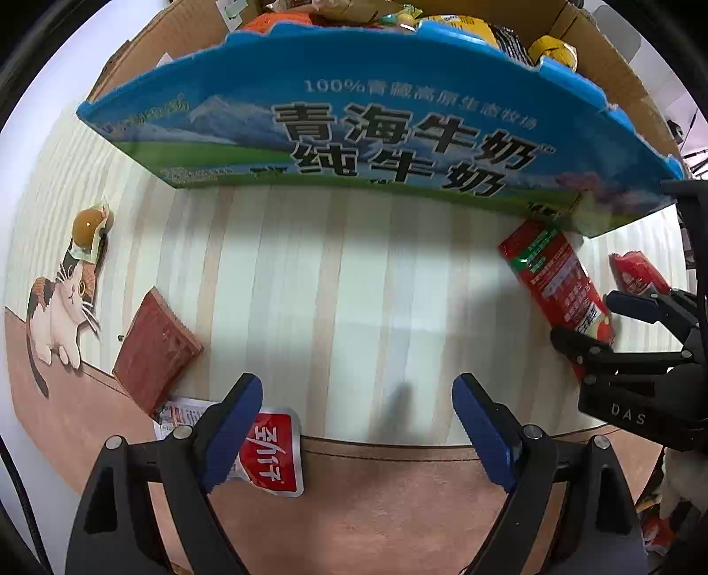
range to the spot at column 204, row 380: 16.5 centimetres
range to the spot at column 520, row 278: 17.1 centimetres
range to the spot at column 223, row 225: 17.2 centimetres
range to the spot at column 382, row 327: 16.8 centimetres
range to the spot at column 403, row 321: 16.9 centimetres
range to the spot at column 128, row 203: 17.6 centimetres
